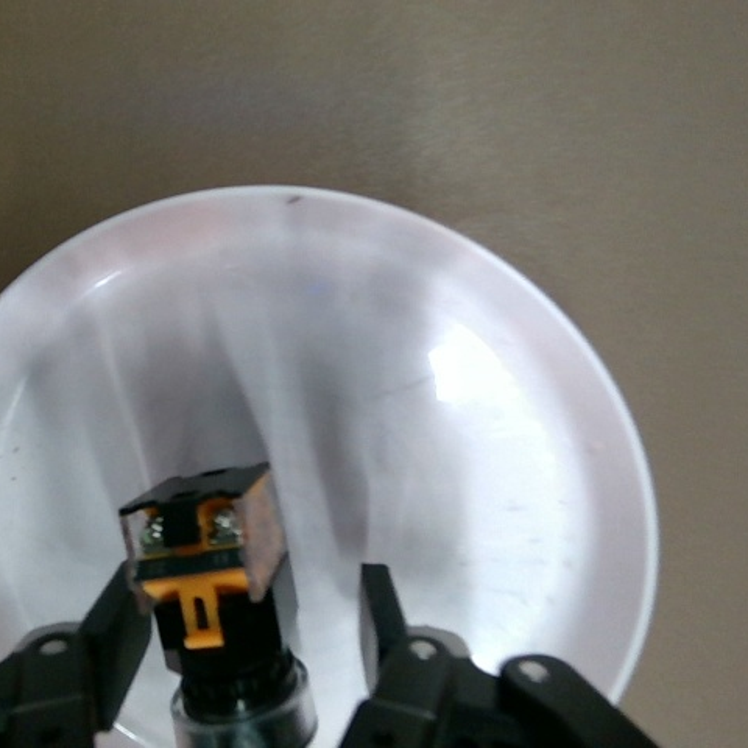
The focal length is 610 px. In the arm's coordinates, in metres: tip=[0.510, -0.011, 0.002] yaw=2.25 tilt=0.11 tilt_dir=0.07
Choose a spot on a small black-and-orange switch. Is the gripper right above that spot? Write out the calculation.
Small black-and-orange switch: pixel (209, 585)
Where the gripper would land: (258, 596)
Offset right in the picture ≈ -0.007 m
Offset up in the picture ≈ 0.020 m
Picture right, in the arm's axes = (cos(yaw), sin(yaw)) = (cos(2.25), sin(2.25)) = (-0.628, 0.778)
Picture up, in the arm's axes = (-sin(yaw), cos(yaw)) = (-0.778, -0.628)
Move = offset right × picture right + offset up × picture up = -0.007 × (-0.628, 0.778) + 0.020 × (-0.778, -0.628) = (-0.011, -0.018) m
New position = tip + move = (0.510, -0.011) + (-0.011, -0.018) = (0.499, -0.029) m
Distance to move = √((-0.011)² + (-0.018)²) = 0.021 m
Lined up (within 0.02 m)? 0.021 ≥ 0.02, so no
